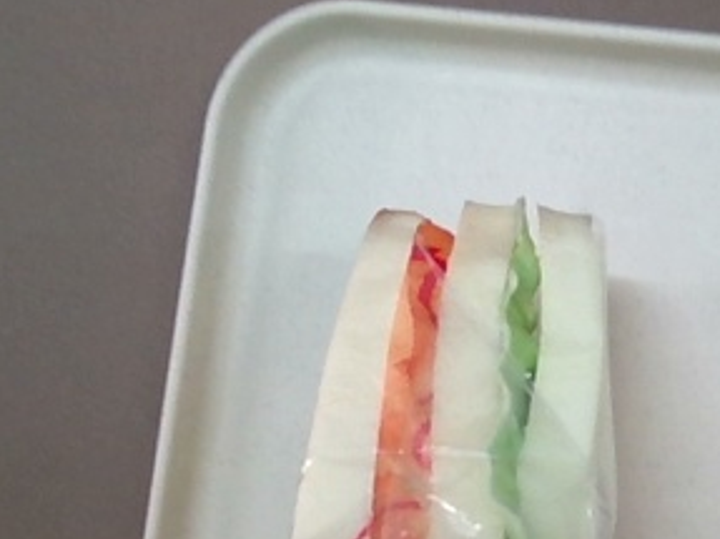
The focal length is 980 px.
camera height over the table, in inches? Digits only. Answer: 9.2
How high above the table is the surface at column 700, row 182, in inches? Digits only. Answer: 0.0
